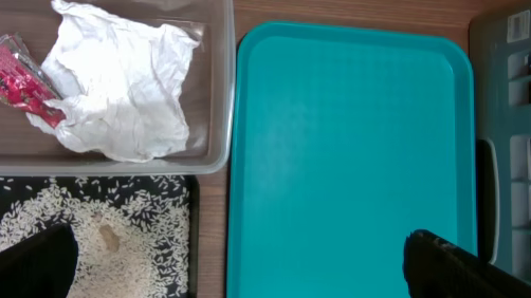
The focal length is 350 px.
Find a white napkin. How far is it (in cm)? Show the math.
Pixel: (115, 66)
Edge pixels: (43, 69), (178, 98)
Size in pixels = sqrt((178 - 43)**2 + (98 - 69)**2) = 138 px
Actual size ~ 14.8 cm
Depth = focal length * actual size / size in pixels = 350 * 14.8 / 138 = 37.5 cm
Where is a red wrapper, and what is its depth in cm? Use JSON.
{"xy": [2, 67], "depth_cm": 34.2}
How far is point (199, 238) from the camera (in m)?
0.38
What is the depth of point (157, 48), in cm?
38.7
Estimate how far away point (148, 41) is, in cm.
38.5
